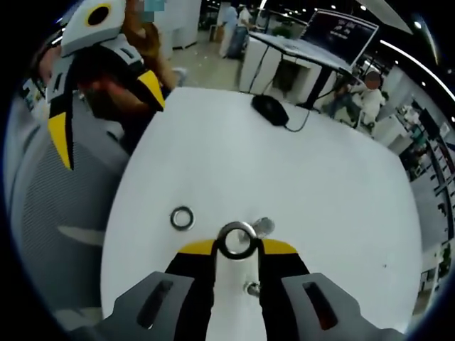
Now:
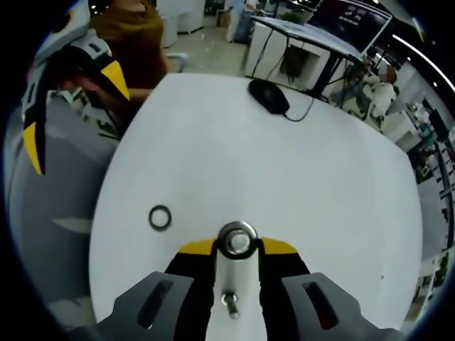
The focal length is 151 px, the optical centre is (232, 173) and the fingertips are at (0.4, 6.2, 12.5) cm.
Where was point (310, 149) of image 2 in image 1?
[309, 155]
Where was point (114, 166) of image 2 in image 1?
[130, 171]
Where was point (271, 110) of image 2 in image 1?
[272, 122]
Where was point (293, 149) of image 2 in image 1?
[294, 155]
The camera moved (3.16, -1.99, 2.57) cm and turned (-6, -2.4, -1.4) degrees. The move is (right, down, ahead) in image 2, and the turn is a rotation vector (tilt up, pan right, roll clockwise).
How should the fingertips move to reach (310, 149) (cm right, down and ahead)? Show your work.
In image 1: (309, 155)
Lens distortion: small
Without the rotation = (309, 155) rotated by (6, 2.4, 1.4) degrees = (319, 140)
Disparity in x = 319 - 310 = 9 px, too small to triangulate
Depth: about 25.9 cm
Right of the camera: about 14.8 cm
Down from the camera: about -4.6 cm
From the fingertips = (right, down, depth) - fingertips = (14.8, -4.6, 25.9) - (0.4, 6.2, 12.5) = (14.4, -10.8, 13.4) cm
Between the fingers? no
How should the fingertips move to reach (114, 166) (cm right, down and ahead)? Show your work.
In image 1: (130, 171)
Lens distortion: too large to triangulate
Depth: about 19.8 cm
Right of the camera: about -20.2 cm
Down from the camera: about -1.2 cm
From the fingertips = (right, down, depth) - fingertips = (-20.2, -1.2, 19.8) - (0.4, 6.2, 12.5) = (-20.6, -7.4, 7.3) cm
Between the fingers? no
